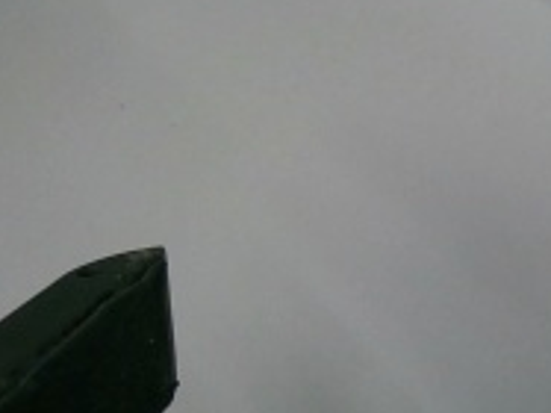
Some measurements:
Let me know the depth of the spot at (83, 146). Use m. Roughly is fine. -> 0.22 meters.
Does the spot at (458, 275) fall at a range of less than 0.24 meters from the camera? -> Yes.
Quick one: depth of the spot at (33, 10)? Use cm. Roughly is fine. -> 28 centimeters.
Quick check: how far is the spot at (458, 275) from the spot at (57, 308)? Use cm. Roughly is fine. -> 10 centimeters.
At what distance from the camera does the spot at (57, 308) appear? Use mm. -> 74 millimeters.
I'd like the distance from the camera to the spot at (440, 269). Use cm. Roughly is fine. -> 15 centimeters.
